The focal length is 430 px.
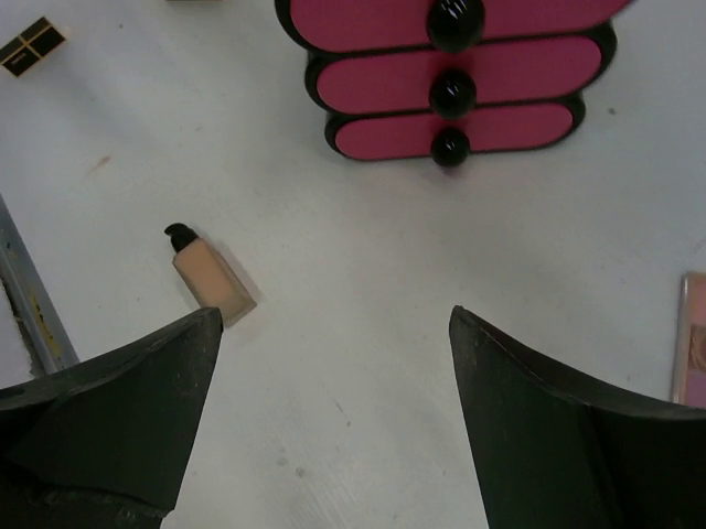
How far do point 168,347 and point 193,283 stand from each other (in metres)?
0.24

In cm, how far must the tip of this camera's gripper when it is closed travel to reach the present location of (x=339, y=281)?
19.9

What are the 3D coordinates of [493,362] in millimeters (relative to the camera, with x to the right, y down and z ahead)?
(35, 23, 107)

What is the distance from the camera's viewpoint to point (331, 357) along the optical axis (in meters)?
0.33

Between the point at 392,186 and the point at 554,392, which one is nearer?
the point at 554,392

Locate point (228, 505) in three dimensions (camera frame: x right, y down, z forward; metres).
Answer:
(-0.089, 0.168, 0.307)

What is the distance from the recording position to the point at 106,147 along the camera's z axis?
0.44 m

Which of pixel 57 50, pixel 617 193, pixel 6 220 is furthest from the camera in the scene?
pixel 57 50

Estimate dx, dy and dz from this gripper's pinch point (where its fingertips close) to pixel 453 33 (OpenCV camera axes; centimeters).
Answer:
(5.8, -13.8, 7.0)

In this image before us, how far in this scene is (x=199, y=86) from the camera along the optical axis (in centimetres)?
44.4

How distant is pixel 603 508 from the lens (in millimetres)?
65

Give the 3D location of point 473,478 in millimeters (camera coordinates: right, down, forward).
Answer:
(80, 138, 285)

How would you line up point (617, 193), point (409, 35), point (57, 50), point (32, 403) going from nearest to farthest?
point (32, 403), point (409, 35), point (617, 193), point (57, 50)

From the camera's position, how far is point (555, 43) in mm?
249

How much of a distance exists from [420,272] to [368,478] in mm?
154

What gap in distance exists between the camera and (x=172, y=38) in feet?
1.56

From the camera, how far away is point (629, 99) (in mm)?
355

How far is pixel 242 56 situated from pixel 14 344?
350 millimetres

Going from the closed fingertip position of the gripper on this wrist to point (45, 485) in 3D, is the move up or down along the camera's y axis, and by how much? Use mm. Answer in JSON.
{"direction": "down", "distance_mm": 16}

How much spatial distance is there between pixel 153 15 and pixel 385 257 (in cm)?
41.0

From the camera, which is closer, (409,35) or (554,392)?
(554,392)

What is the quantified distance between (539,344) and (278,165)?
26.5 centimetres

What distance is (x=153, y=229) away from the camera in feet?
1.30

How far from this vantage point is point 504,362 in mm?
100

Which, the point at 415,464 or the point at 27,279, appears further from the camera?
the point at 27,279

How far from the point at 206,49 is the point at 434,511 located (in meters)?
0.48

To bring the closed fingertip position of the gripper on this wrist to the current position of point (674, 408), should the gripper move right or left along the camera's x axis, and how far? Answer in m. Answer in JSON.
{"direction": "right", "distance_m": 0.059}
